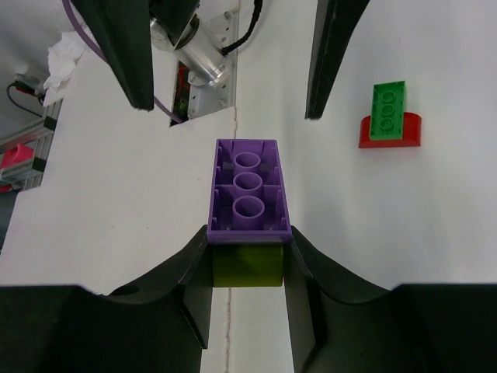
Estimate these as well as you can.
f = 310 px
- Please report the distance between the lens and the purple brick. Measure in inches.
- 5.2 inches
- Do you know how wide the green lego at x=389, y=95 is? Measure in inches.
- 1.2 inches
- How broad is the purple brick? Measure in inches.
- 1.2 inches
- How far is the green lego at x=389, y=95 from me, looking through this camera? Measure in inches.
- 12.8 inches
